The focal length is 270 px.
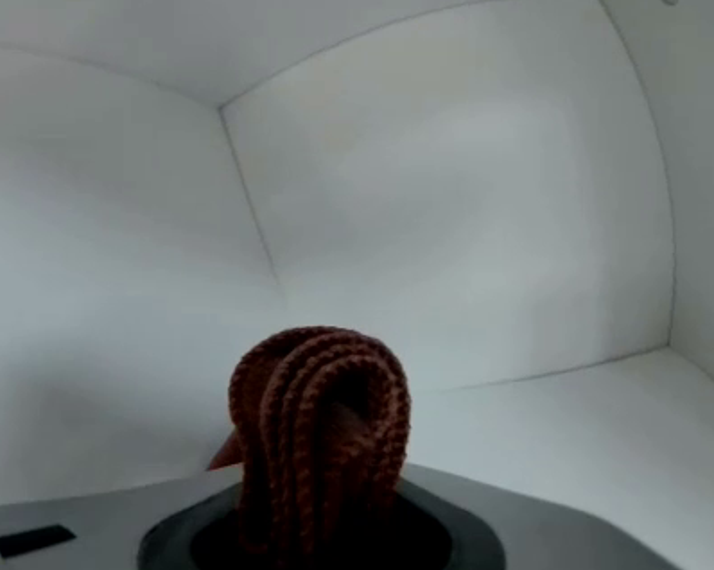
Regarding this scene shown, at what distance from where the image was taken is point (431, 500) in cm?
6.1

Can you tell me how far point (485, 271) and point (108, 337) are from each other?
21.3cm

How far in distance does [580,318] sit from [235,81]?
282 millimetres

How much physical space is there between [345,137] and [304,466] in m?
0.18

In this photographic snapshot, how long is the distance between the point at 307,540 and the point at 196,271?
148 mm

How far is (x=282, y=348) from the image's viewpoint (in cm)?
8.1

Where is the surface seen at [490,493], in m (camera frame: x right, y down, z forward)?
(0.040, 0.058, 0.060)

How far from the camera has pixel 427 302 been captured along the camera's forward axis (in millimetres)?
180

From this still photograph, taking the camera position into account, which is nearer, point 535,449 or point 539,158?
point 535,449

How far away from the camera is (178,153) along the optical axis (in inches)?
5.75

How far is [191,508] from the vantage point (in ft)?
0.16

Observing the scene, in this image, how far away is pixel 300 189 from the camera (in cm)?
18.4

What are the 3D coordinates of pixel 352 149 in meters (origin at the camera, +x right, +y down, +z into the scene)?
(-0.002, -0.089, 0.172)

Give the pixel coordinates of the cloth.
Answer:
(316, 414)

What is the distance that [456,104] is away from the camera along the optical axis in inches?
5.98

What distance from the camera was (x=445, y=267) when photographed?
6.81 inches

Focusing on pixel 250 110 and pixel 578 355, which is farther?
pixel 250 110

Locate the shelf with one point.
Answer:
(594, 425)

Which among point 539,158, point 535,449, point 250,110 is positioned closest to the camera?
point 535,449
